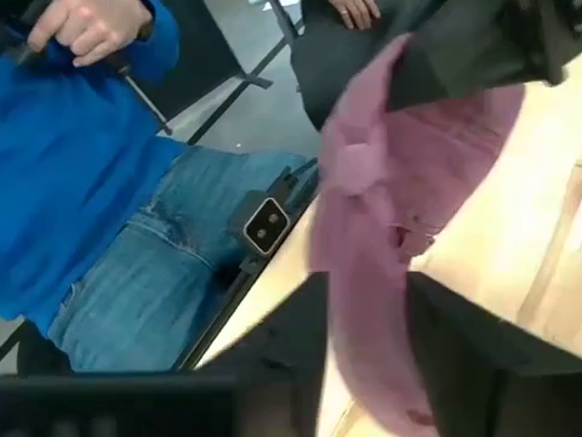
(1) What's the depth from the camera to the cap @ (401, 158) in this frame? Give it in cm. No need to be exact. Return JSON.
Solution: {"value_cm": 18}
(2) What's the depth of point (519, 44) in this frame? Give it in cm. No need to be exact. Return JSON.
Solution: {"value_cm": 14}
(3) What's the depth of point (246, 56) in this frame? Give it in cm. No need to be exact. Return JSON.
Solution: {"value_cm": 241}
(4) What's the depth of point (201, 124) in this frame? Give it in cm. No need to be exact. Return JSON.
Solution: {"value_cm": 215}
